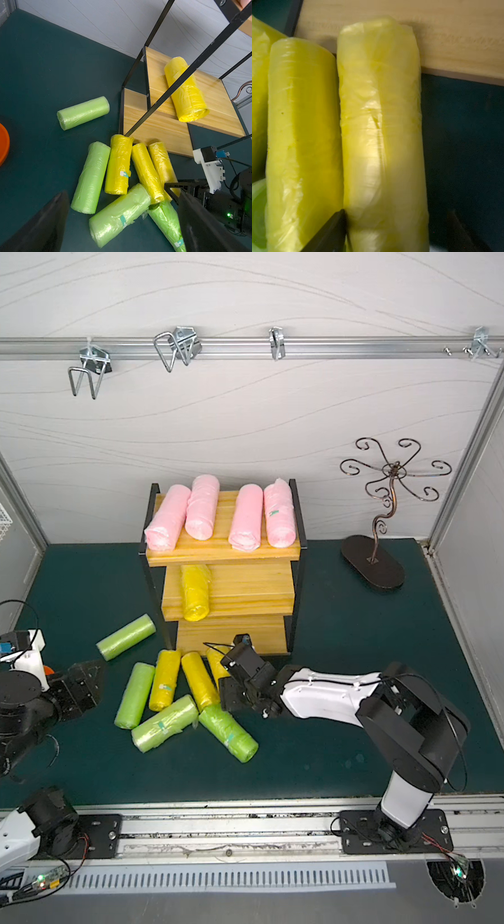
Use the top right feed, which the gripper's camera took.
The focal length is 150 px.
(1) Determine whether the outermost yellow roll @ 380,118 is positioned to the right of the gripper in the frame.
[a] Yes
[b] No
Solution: b
